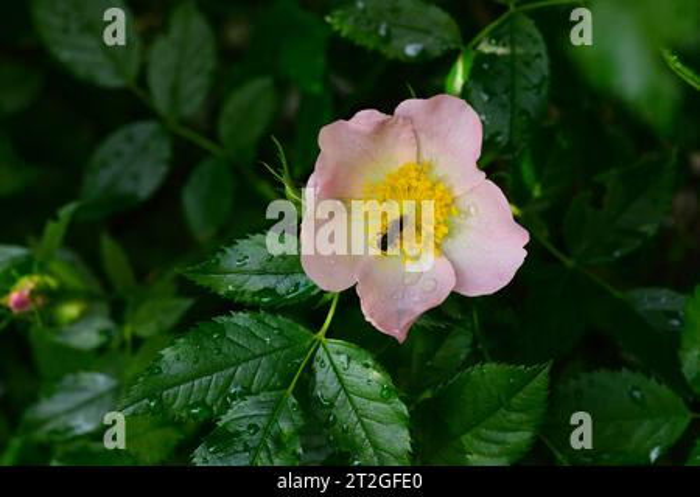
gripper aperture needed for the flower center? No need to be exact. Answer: 2 centimetres or so.
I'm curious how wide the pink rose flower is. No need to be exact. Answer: It measures about 4 centimetres.
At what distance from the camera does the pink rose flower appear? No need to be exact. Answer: I'd say 30 centimetres.
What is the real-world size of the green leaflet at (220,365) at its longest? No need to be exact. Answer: Somewhere around 4 centimetres.
